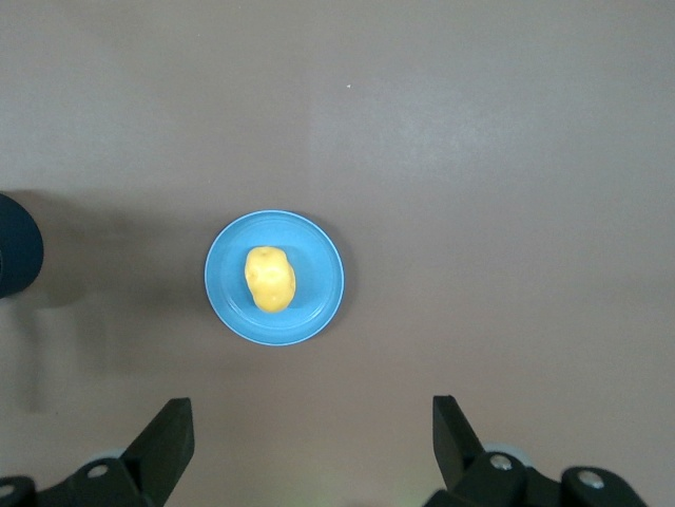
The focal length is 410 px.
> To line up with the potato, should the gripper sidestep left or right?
left
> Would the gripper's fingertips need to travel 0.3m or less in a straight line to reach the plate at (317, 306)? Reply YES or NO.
NO
